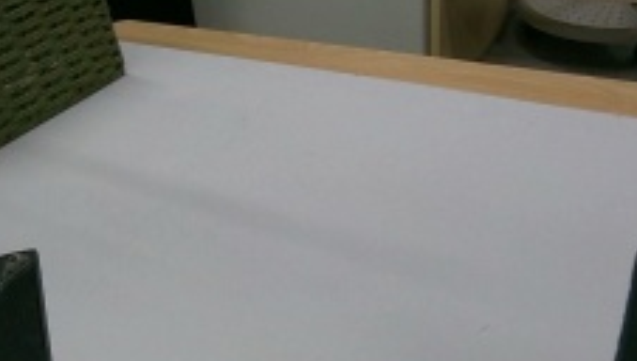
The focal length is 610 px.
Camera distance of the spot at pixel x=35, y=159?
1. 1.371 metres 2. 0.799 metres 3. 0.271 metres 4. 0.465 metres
4
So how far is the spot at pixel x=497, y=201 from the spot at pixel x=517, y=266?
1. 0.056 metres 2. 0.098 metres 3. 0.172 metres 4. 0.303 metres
1
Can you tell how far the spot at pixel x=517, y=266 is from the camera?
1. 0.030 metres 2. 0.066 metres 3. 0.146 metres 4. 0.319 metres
4
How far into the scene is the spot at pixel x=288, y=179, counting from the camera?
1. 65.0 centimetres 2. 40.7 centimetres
2
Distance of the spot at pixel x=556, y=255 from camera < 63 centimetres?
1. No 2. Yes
2
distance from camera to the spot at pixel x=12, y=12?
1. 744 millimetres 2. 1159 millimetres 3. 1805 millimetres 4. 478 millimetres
4
